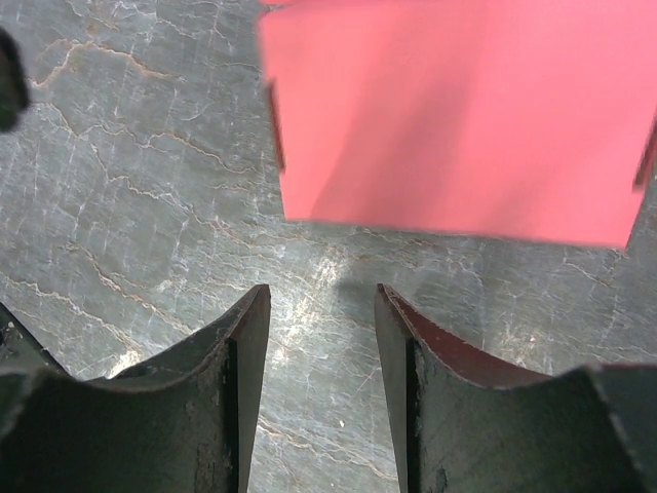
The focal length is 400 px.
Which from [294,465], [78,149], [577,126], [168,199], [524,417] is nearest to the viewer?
[524,417]

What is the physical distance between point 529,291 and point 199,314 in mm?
159

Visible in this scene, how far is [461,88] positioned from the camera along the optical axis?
12.8cm

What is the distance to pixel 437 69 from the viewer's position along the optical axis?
0.128m

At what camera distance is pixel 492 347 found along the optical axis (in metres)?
0.166

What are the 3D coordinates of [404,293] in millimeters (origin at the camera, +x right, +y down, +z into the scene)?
(35, 21, 179)

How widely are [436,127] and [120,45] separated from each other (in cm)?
20.8

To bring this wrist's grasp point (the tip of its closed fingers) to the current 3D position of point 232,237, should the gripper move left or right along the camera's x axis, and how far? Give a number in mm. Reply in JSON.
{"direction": "left", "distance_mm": 47}

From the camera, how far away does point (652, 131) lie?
0.116 metres

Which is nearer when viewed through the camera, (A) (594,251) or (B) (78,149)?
(A) (594,251)

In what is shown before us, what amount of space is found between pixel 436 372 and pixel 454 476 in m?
0.017

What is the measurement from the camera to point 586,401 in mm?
36

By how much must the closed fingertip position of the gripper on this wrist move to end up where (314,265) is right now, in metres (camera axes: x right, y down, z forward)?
(-0.004, -0.009, 0.044)

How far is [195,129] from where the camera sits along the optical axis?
0.219 m

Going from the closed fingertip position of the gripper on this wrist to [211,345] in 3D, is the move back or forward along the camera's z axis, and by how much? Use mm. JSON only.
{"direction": "back", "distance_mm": 58}

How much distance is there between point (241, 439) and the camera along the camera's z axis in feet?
0.331

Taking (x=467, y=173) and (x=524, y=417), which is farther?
(x=467, y=173)

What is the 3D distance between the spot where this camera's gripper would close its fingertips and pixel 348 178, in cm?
4.7

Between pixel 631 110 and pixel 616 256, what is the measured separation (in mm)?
62

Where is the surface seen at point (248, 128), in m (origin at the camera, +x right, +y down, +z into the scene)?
(-0.040, -0.061, 0.208)

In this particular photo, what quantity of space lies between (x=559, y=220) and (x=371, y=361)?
0.097 meters

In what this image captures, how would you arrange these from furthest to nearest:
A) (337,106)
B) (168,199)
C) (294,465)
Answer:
(168,199), (294,465), (337,106)

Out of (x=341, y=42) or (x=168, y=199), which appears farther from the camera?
(x=168, y=199)

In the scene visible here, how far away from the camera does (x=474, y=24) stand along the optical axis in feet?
0.391

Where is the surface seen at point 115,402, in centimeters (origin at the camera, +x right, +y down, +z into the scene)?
(-2.3, 1.7, 4.3)

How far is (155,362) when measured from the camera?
0.272ft

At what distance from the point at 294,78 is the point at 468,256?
100 mm
